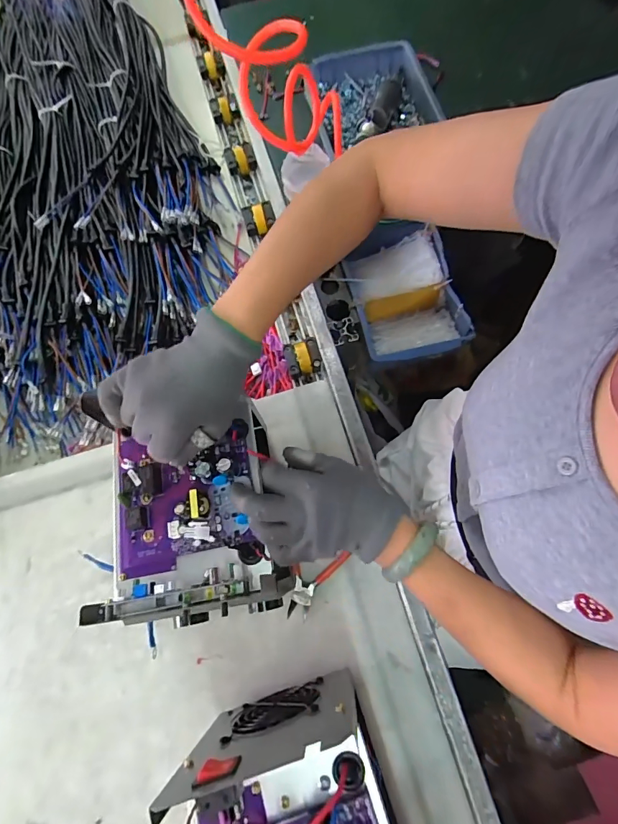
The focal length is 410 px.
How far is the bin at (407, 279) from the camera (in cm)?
69.1
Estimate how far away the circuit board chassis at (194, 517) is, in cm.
38.5
